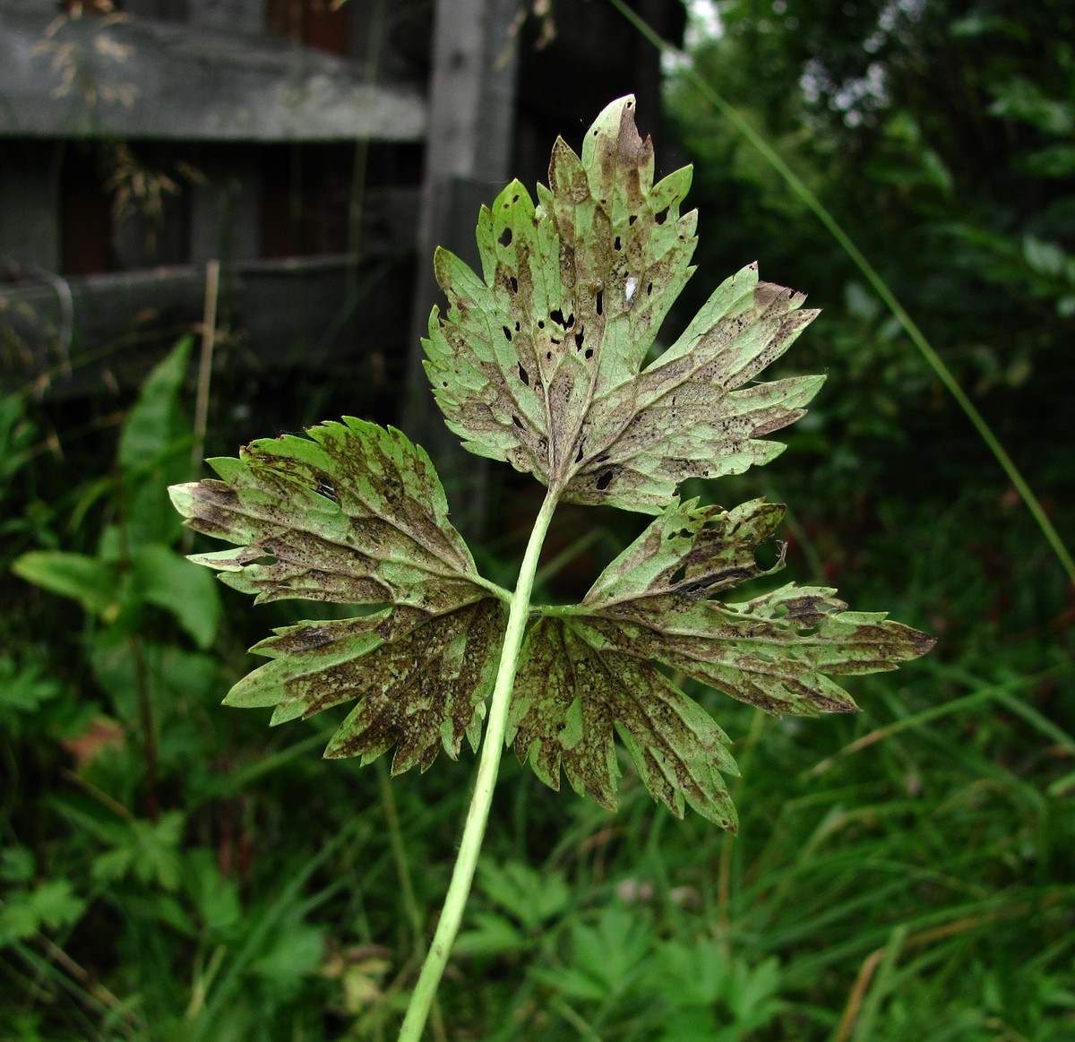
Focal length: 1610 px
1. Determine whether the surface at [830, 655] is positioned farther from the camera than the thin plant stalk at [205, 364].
no
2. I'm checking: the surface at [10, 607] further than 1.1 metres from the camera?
no
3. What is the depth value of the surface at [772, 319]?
14.6 centimetres
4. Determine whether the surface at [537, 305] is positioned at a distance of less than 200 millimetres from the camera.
yes
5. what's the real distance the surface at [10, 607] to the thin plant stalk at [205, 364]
12.5 centimetres
